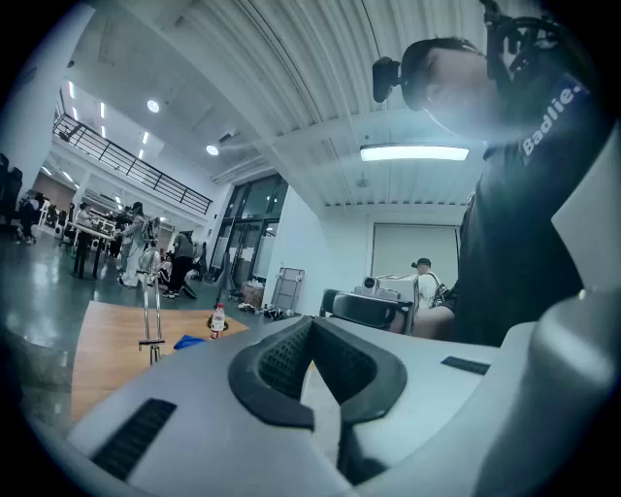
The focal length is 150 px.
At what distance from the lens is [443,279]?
2.254m

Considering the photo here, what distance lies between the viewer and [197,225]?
5.490 m

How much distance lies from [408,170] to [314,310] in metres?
3.011

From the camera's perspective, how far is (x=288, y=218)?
12.527 ft

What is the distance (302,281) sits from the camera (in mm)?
3201

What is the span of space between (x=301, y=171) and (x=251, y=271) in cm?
327.2

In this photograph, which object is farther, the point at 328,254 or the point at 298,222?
the point at 298,222

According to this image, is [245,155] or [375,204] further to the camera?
[245,155]

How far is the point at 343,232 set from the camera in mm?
3126

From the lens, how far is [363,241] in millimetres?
2914

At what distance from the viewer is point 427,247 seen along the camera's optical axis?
252.3 cm

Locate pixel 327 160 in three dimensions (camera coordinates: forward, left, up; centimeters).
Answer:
(195.6, -23.9, 126.9)

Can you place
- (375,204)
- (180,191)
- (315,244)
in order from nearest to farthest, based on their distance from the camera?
(375,204) → (315,244) → (180,191)

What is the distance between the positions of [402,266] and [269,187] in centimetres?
490.8

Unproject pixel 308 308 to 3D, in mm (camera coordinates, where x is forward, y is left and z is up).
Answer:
(2962, 64, -1287)

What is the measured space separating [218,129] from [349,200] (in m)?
4.661

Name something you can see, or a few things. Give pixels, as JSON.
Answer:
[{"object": "lamp", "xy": [149, 302]}]

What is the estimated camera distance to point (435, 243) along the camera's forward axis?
247.9 centimetres
